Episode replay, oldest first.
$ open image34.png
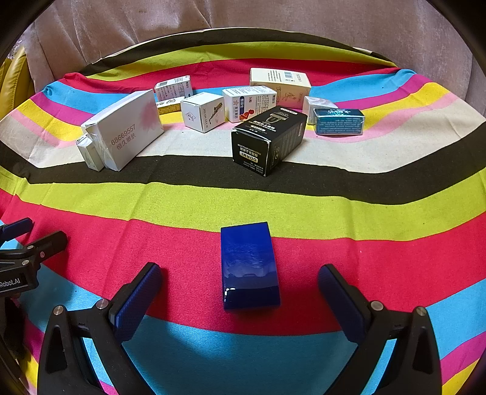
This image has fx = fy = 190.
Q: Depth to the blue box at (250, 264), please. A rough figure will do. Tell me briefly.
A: Approximately 93 millimetres.
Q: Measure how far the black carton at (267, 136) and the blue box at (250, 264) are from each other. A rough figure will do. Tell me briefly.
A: Approximately 102 millimetres.
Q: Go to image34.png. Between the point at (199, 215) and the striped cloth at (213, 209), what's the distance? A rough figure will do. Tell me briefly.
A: approx 11 millimetres
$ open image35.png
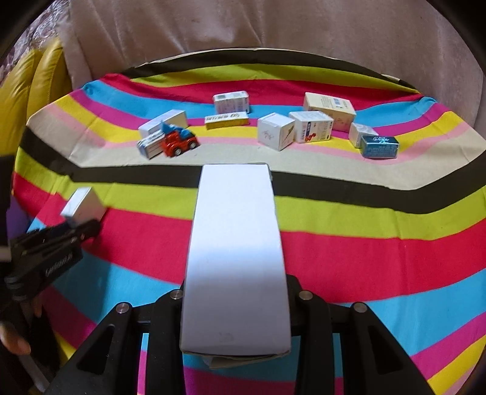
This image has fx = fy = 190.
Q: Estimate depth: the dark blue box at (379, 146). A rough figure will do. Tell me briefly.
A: Roughly 228 millimetres.
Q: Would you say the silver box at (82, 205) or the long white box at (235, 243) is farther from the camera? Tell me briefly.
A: Probably the silver box.
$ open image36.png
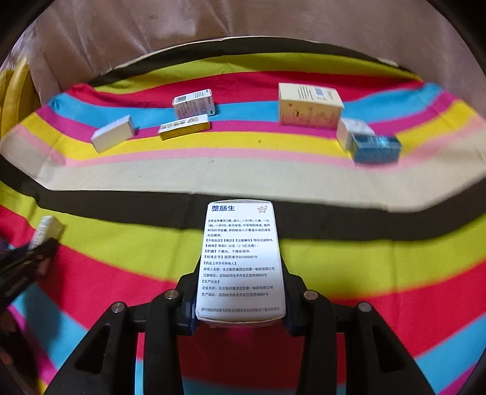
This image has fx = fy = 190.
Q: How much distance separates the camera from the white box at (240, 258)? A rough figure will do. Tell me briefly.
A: It's roughly 88 millimetres from the lens.
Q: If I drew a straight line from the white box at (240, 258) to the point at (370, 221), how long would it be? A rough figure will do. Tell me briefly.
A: 135 millimetres or so.
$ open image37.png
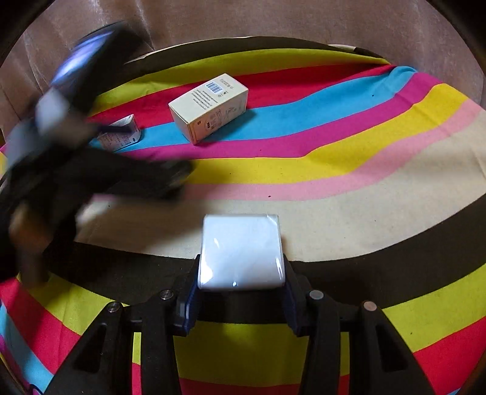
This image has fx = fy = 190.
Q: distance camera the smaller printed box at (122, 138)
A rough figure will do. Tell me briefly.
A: The smaller printed box at (122, 138) sits about 252 millimetres away.
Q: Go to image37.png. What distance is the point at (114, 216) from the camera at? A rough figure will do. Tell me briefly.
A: About 166 millimetres.
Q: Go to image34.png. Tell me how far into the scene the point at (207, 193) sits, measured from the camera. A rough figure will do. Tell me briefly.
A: Depth: 155 millimetres.
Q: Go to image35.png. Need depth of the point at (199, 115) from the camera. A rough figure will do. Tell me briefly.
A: It's about 367 millimetres away.
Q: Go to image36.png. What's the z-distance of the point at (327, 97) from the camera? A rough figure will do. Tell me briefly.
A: Approximately 224 millimetres.
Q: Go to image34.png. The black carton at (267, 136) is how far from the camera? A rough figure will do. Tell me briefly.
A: It's roughly 143 millimetres from the lens.
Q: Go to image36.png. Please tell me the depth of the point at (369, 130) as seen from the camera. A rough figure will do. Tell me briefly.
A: That's 192 millimetres.
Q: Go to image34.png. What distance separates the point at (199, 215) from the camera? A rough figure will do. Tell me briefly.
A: The camera is 142 millimetres from the point at (199, 215).
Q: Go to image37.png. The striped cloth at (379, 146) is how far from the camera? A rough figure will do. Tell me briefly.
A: It's about 135 millimetres away.
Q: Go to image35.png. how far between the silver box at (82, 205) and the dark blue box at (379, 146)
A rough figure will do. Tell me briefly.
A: 418 millimetres
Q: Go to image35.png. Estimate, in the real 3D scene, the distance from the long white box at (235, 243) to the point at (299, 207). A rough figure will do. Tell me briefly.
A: Straight line: 130 millimetres.
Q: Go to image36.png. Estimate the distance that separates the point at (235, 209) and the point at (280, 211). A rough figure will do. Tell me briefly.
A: About 64 millimetres apart.
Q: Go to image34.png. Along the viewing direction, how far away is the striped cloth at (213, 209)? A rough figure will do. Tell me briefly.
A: Estimated at 145 millimetres.
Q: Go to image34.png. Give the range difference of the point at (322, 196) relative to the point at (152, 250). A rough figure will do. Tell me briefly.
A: Something like 30 millimetres.
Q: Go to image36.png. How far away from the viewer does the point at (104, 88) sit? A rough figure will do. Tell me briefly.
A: 294 millimetres from the camera.
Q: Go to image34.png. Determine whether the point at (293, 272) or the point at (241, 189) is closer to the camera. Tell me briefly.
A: The point at (293, 272) is closer to the camera.
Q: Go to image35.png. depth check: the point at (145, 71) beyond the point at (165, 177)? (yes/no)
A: Yes.
